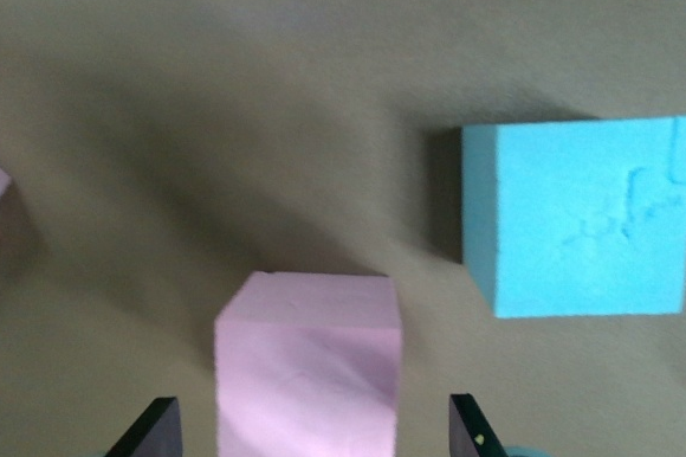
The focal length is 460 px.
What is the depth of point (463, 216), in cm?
19.5
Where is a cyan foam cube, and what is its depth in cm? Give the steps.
Location: (577, 206)
Edges: (581, 121), (585, 314)
Apparent size = sqrt((585 - 581)^2 + (314 - 121)^2) = 193 px
Physical size: about 6.0 cm
Distance from the camera = focal length * physical size / apparent size = 460 * 6.0 / 193 = 14.3 cm
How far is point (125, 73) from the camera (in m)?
0.193
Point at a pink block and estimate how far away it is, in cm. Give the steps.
Location: (310, 342)
Edges: (217, 372), (397, 380)
Apparent size = sqrt((397 - 217)^2 + (380 - 372)^2) = 180 px
Physical size: about 6.1 cm
Distance from the camera = focal length * physical size / apparent size = 460 * 6.1 / 180 = 15.6 cm
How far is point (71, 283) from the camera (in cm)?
21.4
